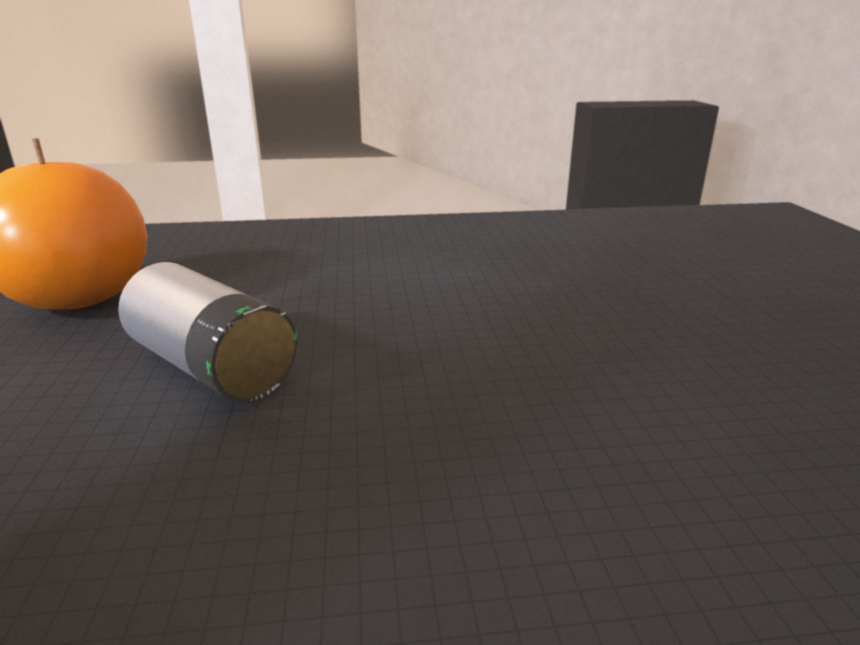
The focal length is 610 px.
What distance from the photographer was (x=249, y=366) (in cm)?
19.7

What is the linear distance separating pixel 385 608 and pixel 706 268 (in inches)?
9.95

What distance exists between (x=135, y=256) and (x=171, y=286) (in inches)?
2.65

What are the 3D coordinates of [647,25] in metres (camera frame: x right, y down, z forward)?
(0.846, -1.156, 2.380)

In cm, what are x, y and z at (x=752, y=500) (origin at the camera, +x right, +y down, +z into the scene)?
(8.5, 4.7, 16.2)

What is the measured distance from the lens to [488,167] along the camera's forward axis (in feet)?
11.508

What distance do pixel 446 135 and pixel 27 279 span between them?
148.71 inches

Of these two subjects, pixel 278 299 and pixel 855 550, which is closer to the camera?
pixel 855 550

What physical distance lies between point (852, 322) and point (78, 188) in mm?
322

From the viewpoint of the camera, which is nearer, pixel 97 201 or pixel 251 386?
pixel 251 386

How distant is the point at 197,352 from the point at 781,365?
20.5cm

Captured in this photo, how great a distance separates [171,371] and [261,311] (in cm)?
5.2

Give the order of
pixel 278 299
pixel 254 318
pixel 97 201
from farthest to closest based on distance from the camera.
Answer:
pixel 278 299 > pixel 97 201 > pixel 254 318

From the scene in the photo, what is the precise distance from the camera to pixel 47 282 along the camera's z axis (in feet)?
0.788

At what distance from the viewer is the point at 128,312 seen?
0.217m

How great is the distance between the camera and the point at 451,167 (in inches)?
151.56

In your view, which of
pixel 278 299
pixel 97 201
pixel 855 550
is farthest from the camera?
pixel 278 299

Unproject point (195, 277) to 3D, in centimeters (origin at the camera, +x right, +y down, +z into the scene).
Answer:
(-8.3, -1.6, 21.5)

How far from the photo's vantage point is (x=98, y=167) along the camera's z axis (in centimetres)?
411.2

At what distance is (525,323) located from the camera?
0.256 m

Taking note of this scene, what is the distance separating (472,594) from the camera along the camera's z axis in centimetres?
13.5

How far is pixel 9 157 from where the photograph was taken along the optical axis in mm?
1509

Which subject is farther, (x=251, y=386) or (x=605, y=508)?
(x=251, y=386)
